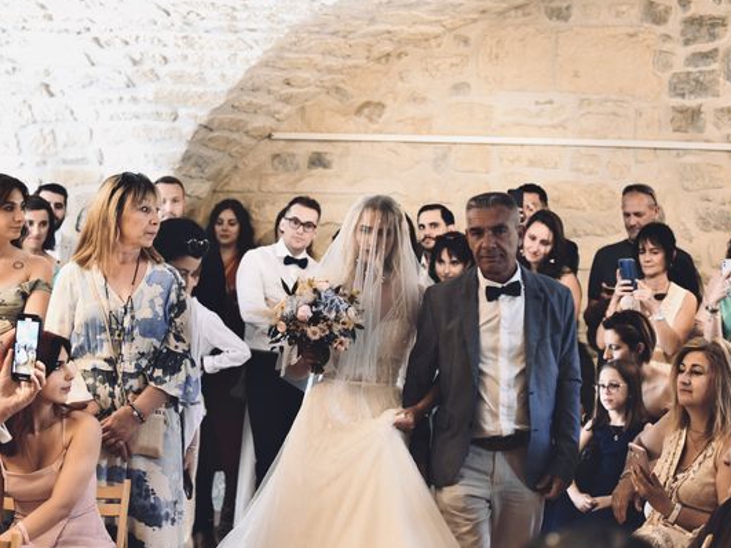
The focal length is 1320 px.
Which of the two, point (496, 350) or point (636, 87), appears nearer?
point (496, 350)

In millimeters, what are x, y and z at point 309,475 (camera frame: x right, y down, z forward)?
(-204, 729, 4786)

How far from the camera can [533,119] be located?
8192 millimetres

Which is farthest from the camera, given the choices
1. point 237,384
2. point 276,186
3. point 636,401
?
point 276,186

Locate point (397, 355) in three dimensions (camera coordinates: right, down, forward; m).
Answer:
(0.12, 0.31, 4.96)

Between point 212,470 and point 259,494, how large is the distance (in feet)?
5.88

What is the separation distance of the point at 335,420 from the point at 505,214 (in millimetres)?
1054

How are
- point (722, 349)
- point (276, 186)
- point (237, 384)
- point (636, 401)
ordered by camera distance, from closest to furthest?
point (722, 349)
point (636, 401)
point (237, 384)
point (276, 186)

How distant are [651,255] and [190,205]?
128 inches

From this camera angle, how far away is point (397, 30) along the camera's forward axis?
7.98m

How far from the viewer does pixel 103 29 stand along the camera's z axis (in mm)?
7321

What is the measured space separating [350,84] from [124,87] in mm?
1497

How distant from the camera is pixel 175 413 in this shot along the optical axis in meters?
4.50

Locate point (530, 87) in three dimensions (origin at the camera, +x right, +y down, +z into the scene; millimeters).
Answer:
(1028, -1160, 8189)

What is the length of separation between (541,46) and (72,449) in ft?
16.9

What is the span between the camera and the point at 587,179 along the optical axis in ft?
26.5

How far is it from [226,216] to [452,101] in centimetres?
161

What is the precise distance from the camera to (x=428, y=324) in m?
4.62

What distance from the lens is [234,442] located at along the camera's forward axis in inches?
270

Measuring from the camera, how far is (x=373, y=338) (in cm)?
494

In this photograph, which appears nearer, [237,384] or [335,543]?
[335,543]

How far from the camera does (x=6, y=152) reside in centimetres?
801

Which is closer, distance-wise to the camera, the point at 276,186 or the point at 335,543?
the point at 335,543
